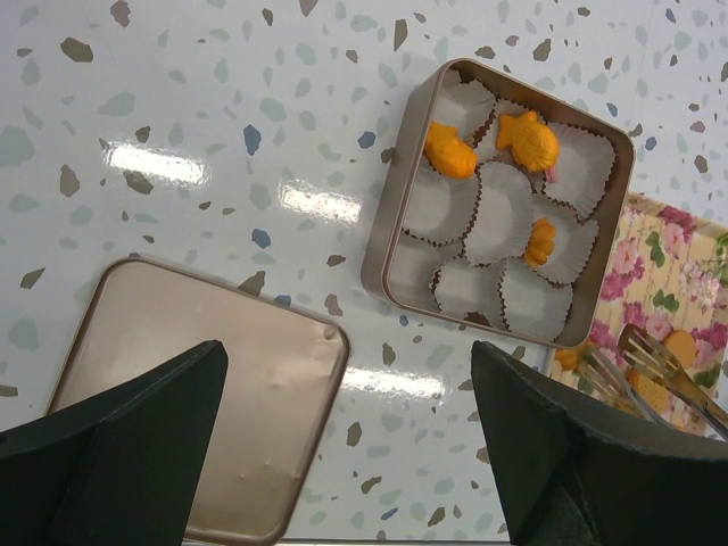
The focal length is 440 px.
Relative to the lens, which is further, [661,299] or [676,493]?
[661,299]

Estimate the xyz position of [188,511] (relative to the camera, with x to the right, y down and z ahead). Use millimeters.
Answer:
(-49, 62, 116)

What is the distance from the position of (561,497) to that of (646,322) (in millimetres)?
435

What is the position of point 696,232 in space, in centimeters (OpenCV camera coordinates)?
(33.9, -4.6, 45.7)

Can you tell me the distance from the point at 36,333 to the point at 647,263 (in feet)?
1.72

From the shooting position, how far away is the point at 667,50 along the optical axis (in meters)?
0.44

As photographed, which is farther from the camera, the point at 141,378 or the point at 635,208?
the point at 635,208

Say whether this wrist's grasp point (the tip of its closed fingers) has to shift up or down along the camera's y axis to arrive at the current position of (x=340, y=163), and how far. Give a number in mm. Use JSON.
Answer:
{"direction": "up", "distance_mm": 113}

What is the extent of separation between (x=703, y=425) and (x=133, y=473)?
0.56 meters

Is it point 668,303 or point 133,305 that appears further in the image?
point 668,303

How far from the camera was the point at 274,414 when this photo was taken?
342 mm

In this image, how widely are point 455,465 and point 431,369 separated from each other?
9.3 centimetres

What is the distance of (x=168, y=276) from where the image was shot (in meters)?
0.32

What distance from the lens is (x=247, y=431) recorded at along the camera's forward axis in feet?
1.11

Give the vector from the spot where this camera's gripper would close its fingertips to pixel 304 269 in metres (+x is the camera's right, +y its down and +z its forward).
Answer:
(-0.044, -0.030, 0.196)

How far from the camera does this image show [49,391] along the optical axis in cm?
29.9

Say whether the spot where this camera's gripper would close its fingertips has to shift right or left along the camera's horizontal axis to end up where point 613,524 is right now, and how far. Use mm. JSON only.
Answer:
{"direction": "right", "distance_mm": 44}

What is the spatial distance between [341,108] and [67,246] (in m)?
0.22

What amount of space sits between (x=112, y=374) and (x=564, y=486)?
31.7 centimetres

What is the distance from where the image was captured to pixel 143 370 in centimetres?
31.4

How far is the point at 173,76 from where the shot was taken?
30.9 centimetres

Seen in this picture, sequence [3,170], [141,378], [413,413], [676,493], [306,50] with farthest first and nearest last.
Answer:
[413,413] → [306,50] → [3,170] → [141,378] → [676,493]

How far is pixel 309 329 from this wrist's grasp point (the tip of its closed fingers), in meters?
0.20

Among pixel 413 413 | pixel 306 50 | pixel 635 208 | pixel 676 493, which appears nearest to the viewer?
pixel 676 493

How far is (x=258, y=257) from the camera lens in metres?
0.33

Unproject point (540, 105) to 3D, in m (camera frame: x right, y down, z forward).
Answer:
(0.137, -0.139, 0.357)

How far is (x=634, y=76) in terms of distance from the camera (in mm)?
426
